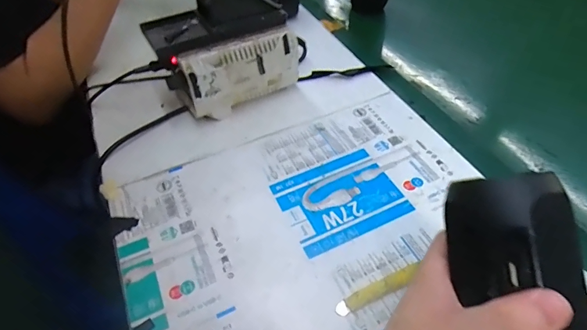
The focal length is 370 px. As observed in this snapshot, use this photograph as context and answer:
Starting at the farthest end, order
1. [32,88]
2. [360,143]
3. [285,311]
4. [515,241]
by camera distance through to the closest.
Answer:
[32,88], [360,143], [285,311], [515,241]

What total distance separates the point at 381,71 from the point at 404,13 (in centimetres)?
30.1

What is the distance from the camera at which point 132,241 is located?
37.2 cm

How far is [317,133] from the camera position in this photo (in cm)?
45.3

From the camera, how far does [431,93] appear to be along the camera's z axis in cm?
50.4

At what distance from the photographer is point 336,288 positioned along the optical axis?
326mm

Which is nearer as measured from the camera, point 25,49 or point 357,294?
point 357,294

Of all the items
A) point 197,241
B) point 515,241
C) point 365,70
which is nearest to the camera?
point 515,241

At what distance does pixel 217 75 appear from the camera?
426 millimetres

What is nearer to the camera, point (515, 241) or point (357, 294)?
point (515, 241)

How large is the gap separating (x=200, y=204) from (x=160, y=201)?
44 millimetres

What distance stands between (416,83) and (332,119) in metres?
0.142

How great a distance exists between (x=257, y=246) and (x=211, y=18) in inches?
10.04

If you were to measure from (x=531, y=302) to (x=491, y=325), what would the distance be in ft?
0.071

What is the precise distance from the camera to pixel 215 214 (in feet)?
1.263

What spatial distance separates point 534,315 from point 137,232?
33.8cm

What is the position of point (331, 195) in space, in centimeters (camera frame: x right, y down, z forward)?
(4.0, 3.2, 38.9)

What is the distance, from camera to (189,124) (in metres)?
0.472

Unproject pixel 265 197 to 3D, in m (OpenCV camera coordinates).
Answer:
(-0.029, 0.035, 0.393)

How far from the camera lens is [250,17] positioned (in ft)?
1.402

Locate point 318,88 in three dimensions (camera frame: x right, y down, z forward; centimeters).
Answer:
(3.4, -10.6, 51.0)

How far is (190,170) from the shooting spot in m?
0.427

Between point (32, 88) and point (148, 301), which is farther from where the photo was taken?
point (32, 88)
